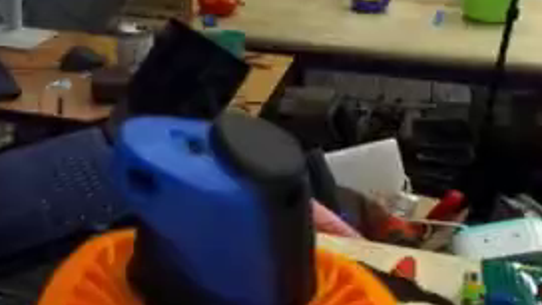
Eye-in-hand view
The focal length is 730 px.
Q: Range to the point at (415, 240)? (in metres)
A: 1.118
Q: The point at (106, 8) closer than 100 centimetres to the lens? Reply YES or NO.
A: NO
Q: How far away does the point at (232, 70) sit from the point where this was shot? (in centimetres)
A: 105.6
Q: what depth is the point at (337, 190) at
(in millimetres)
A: 1165
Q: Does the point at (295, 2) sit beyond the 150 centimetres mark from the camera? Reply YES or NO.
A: YES
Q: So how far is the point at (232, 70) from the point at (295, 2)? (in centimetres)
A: 155.7
